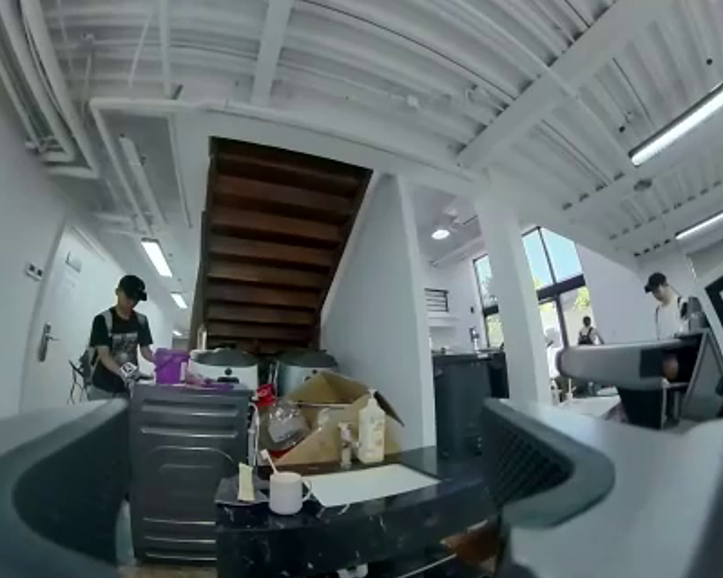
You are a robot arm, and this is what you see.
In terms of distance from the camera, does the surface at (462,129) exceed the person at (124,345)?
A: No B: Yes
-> B
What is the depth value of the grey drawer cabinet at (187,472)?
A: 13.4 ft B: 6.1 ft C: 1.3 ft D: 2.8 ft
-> D
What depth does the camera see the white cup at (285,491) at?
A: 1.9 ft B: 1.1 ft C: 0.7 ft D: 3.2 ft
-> A
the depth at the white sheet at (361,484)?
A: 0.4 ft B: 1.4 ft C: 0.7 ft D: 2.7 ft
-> D
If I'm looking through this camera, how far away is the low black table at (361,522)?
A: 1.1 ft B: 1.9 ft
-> B
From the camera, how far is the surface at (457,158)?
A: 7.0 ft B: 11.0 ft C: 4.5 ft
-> A
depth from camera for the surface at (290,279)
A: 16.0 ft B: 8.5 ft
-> B
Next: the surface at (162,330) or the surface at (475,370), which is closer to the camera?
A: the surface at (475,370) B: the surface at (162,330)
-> A
